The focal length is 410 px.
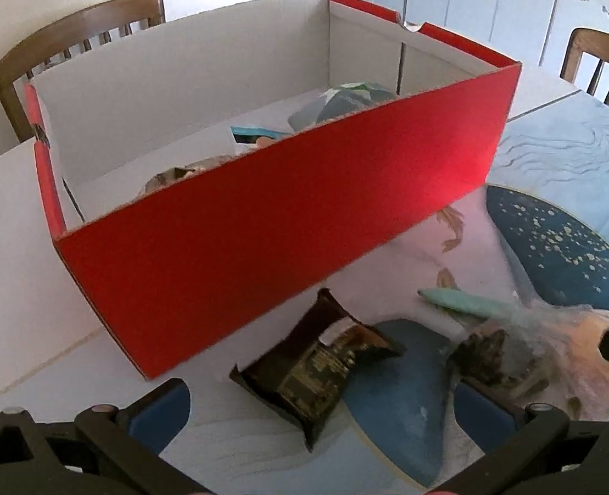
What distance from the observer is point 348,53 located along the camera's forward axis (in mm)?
365

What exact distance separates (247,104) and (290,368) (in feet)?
0.91

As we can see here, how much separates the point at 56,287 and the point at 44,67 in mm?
821

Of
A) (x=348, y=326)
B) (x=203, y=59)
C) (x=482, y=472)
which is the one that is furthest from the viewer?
(x=203, y=59)

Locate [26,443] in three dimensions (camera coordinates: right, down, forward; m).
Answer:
(-0.060, 0.040, 0.065)

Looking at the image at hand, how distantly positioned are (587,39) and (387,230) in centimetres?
93.8

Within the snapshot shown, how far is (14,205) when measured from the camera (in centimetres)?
30.9

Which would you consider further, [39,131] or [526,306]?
[526,306]

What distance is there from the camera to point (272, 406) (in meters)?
0.17

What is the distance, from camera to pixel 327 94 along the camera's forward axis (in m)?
0.30

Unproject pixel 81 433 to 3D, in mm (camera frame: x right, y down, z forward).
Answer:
(-50, 40, 75)

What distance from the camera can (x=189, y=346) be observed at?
20.2cm

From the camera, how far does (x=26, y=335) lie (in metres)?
0.22

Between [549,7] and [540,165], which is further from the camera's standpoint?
[549,7]

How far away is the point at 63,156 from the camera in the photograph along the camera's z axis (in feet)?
0.94

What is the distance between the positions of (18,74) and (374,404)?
3.137 ft

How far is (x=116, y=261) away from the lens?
0.458 ft

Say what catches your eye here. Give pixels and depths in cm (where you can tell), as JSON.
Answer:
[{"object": "dark brown snack packet", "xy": [316, 368], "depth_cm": 17.6}, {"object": "clear blueberry packet", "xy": [601, 362]}, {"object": "small dark wrapped snack", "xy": [491, 362], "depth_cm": 17.5}, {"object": "red cardboard box", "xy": [283, 225], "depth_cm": 18.7}, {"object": "pale green stick packet", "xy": [469, 302], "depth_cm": 22.1}]
